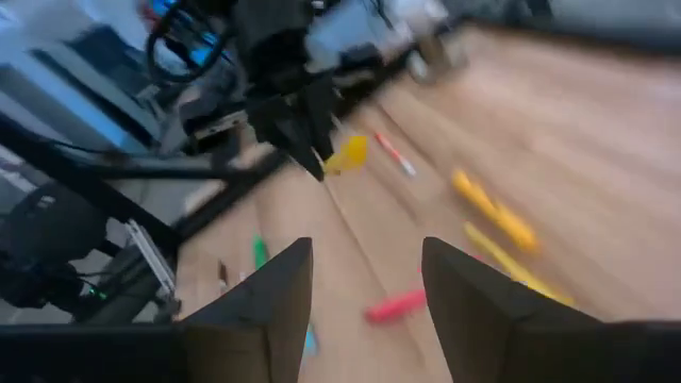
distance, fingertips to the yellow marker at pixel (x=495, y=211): 28.1 centimetres
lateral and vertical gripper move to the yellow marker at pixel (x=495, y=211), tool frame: 14.8 centimetres right and 8.3 centimetres down
